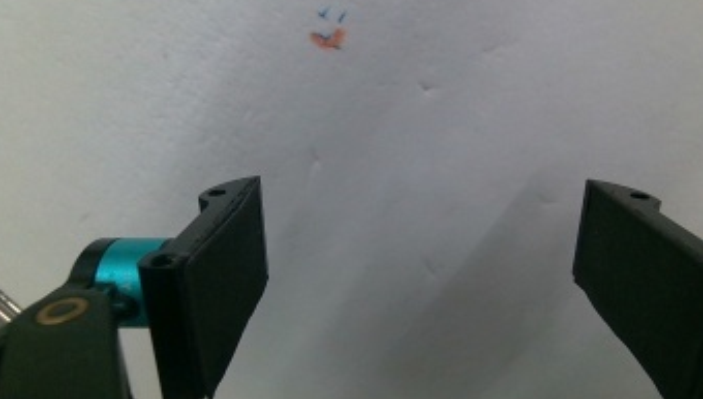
- Tell me how far into the scene the point at (598, 25) sits, measured from the camera. Answer in cm. A rough figure will do.
- Approx. 11 cm.
- How far does the point at (420, 242) sit from the point at (193, 34)? Answer in cm. A rough figure will do.
- Approx. 9 cm.
- I want to know how far the point at (513, 34) is from the camera. Answer in cm. A rough figure will do.
- Approx. 11 cm.
- How far is the point at (437, 290) from where the picture was taken? Answer in cm. A rough figure will do.
- Approx. 13 cm.
- How far are the point at (598, 25) and the point at (488, 180) from each other? Answer in cm. A rough figure will do.
- Approx. 5 cm.
